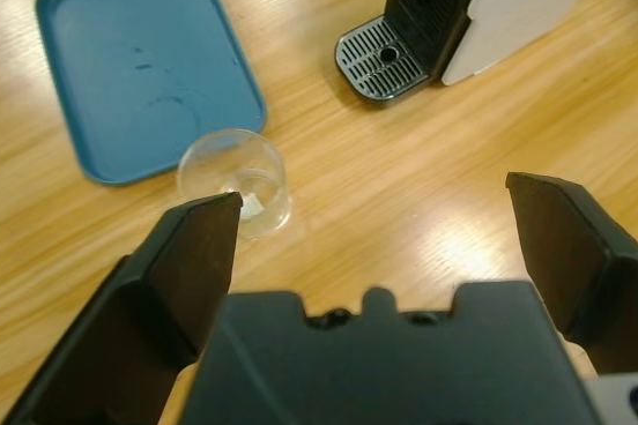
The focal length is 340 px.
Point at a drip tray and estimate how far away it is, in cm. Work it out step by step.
Position in the image: (376, 60)
Opposite edges: (353, 30), (400, 94)
Size in pixels = √((400 - 353)² + (94 - 30)²) = 79 px
Physical size ≈ 8.2 cm
Distance = focal length × physical size / size in pixels = 340 × 8.2 / 79 = 35.3 cm
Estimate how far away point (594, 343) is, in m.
0.08
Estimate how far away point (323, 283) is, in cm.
31.9
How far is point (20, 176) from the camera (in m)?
0.30
